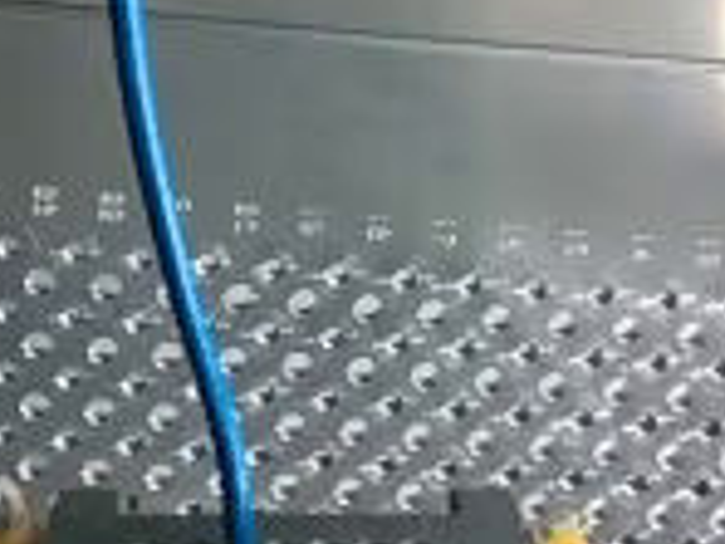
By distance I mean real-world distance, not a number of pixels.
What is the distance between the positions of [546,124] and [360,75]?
5.6 centimetres

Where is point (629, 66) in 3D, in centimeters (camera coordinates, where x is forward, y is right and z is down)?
(43.7, 7.7, -5.9)

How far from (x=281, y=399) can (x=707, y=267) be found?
135mm

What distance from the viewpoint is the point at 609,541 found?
47.3cm

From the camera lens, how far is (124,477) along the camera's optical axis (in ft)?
1.494

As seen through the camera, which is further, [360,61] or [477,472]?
[477,472]

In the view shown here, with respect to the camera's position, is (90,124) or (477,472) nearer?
(90,124)

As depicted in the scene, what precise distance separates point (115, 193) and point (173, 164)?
2.0cm

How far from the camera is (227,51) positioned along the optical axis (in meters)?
0.427

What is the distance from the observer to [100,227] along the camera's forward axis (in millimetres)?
436

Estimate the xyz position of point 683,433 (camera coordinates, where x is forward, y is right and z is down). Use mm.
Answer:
(466, 100, 51)

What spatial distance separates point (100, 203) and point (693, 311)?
18.2 cm

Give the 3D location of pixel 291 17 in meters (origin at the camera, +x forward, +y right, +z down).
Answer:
(0.426, -0.020, -0.072)

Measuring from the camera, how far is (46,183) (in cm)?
43.2

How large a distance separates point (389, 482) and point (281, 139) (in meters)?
0.114

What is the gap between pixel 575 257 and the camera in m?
0.450

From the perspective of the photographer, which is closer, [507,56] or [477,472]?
[507,56]

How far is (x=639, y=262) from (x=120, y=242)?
0.512 ft

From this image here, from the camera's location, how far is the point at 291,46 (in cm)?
42.8

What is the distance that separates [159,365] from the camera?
44.8 cm

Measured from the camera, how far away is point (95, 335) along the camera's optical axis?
444mm
